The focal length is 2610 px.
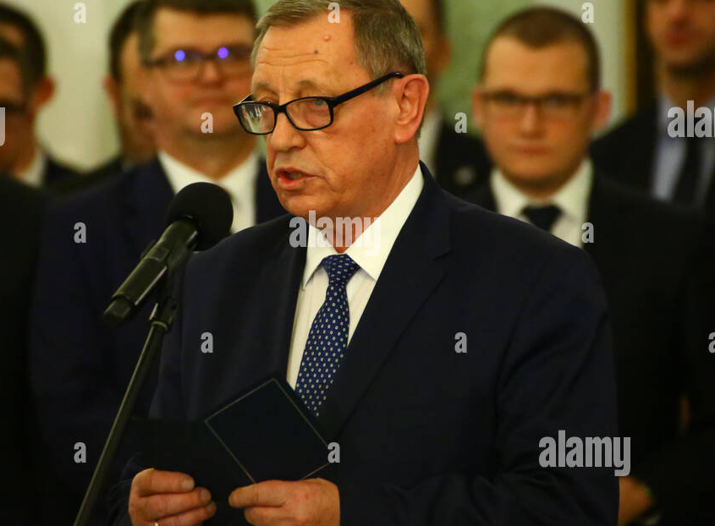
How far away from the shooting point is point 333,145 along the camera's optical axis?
447cm

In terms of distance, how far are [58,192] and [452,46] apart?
251 centimetres

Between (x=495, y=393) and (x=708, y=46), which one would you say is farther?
(x=708, y=46)

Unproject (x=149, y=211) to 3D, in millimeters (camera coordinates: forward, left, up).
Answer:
(6524, 521, 128)

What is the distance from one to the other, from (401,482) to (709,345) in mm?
2447

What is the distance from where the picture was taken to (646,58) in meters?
10.6

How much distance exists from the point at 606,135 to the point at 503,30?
1.66 meters

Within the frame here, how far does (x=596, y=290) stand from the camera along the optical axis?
14.9ft

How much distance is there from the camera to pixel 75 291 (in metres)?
6.31

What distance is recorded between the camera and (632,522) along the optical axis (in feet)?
21.7

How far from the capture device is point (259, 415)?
4045 mm

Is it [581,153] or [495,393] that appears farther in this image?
[581,153]

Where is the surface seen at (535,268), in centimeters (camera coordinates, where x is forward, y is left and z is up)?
(451, -31, -1)

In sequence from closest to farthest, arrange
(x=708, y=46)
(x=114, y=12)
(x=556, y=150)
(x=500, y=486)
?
1. (x=500, y=486)
2. (x=556, y=150)
3. (x=708, y=46)
4. (x=114, y=12)

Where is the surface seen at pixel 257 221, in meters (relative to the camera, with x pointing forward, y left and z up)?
(6.61, 0.25, 0.11)

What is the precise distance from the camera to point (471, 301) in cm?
452

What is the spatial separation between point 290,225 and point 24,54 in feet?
17.3

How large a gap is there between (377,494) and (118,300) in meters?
0.63

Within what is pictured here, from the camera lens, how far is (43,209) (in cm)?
686

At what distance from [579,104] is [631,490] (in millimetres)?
1330

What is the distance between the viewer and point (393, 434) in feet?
14.4

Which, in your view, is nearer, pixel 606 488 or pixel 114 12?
pixel 606 488

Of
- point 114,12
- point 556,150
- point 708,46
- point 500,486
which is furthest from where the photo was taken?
point 114,12
